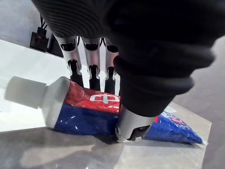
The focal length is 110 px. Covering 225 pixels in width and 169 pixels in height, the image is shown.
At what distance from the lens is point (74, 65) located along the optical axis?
0.465 feet

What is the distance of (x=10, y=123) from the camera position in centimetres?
9.8

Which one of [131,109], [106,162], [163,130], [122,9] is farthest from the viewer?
[163,130]

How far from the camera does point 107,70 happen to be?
0.486 ft

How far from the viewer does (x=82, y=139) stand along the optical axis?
0.365ft

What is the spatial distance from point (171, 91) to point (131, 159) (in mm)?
90

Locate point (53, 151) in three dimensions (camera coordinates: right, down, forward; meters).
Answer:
(-0.054, 0.055, 0.091)

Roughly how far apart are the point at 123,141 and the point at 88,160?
3.7 cm

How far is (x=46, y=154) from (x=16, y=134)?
33mm

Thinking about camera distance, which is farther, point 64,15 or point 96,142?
point 96,142

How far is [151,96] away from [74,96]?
72 millimetres

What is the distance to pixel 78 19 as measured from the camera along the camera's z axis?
0.069 m

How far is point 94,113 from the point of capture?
10.8cm

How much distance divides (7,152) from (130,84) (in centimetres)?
10.4

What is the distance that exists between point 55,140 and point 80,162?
1.27 inches

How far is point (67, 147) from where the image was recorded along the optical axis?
99 mm

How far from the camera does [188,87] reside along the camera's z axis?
6.4cm

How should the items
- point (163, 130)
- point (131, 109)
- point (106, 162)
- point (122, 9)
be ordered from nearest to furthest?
point (122, 9), point (131, 109), point (106, 162), point (163, 130)

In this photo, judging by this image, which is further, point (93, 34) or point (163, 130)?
point (163, 130)

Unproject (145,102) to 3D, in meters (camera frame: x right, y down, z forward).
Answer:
(0.019, 0.010, 0.070)

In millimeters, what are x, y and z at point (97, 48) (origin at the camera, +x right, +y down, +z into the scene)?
(-24, -51, 140)

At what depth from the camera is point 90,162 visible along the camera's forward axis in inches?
3.67

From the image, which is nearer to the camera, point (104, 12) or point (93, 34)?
point (104, 12)
